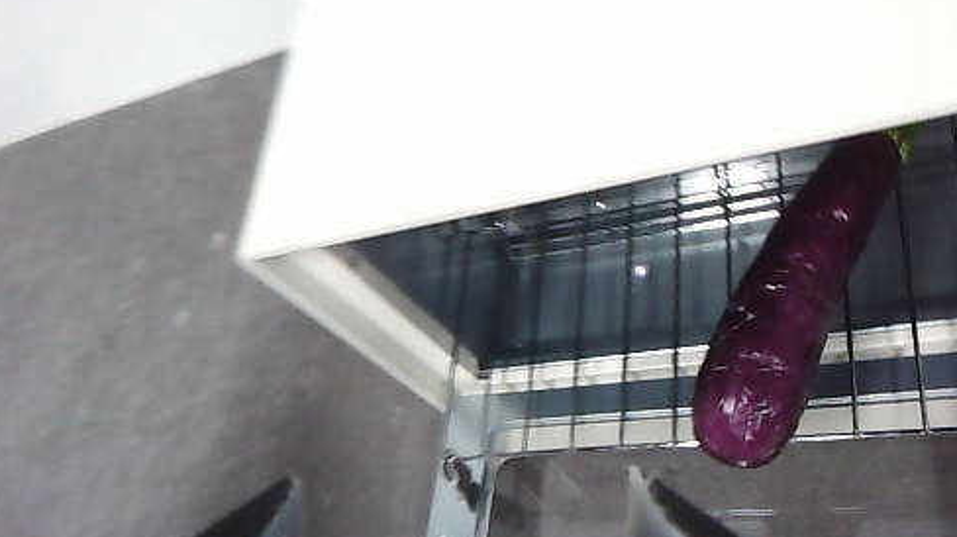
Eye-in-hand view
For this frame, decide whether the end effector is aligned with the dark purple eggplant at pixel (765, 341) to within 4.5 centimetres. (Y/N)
N

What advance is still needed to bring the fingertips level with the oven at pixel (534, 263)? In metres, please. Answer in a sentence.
Along where the gripper points, the separation between its tips and the oven at pixel (534, 263) is 0.363 metres.

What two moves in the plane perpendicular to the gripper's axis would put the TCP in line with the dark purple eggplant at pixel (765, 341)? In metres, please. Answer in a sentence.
The in-plane displacement from the gripper axis to the dark purple eggplant at pixel (765, 341) amounts to 0.104 metres right and 0.045 metres down.

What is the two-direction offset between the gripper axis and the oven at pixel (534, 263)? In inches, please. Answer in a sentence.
In the gripper's own frame, pointing the fingers straight at the oven at pixel (534, 263) calls for a shift of 1.4 inches right and 2.9 inches down.

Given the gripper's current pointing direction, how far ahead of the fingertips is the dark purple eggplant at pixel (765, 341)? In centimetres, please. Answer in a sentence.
The approach-axis offset between the TCP and the dark purple eggplant at pixel (765, 341) is 17.4 centimetres.

